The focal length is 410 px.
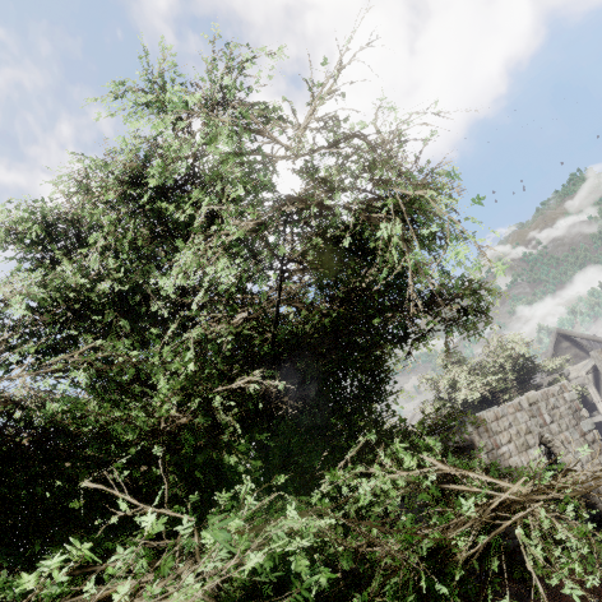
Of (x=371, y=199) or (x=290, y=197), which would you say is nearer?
(x=290, y=197)

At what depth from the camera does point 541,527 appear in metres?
2.09

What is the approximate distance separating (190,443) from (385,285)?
278cm

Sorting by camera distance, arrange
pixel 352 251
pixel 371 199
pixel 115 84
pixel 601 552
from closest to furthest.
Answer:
pixel 601 552, pixel 371 199, pixel 352 251, pixel 115 84

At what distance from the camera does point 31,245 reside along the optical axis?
606 cm

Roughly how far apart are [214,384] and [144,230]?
2333 mm

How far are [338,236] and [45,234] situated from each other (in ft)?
14.6

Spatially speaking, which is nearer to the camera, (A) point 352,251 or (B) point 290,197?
(B) point 290,197

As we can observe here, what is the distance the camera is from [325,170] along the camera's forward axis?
12.4ft

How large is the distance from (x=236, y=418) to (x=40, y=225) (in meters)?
4.46

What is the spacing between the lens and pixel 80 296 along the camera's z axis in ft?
17.0

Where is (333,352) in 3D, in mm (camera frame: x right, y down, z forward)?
(361, 572, 4480)

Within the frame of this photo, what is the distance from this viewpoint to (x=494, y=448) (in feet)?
43.8

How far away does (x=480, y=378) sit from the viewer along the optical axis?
22.7 metres

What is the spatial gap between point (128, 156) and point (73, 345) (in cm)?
281

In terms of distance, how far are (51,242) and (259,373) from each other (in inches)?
154

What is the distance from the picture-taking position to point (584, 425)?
15307 mm

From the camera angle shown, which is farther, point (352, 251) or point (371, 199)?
point (352, 251)

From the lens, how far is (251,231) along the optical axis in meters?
3.97

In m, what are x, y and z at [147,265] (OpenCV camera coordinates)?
(-2.06, -0.47, 5.57)

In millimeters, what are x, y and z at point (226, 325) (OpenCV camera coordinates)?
(-863, 291, 4754)

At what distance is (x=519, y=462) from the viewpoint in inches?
529

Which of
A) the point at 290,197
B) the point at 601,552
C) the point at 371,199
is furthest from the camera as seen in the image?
the point at 371,199
